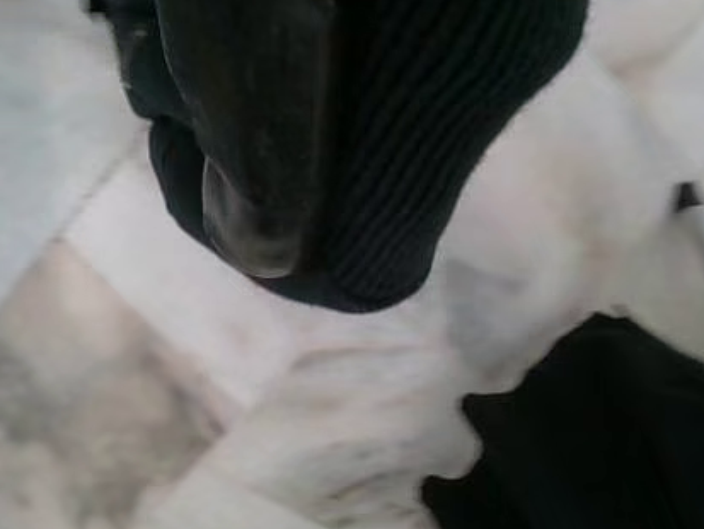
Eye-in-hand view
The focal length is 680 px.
Which of point (444, 132) and point (161, 306) is at the greater distance from the camera? Answer: Point (161, 306).
How far does point (438, 139) lie from the point of view of this shot? Answer: Around 7.2 centimetres.
Which is farther from the spot the photo was taken from, point (616, 144) or point (142, 234)? Answer: Point (616, 144).
Give the 3D distance separating point (51, 420) and point (161, 306). Answer: Around 20.1 centimetres.
Looking at this photo, what's the depth of point (51, 420)? Answer: Around 79.2 centimetres.
For this image, determine the depth of point (546, 243). Answer: Around 87.3 centimetres.
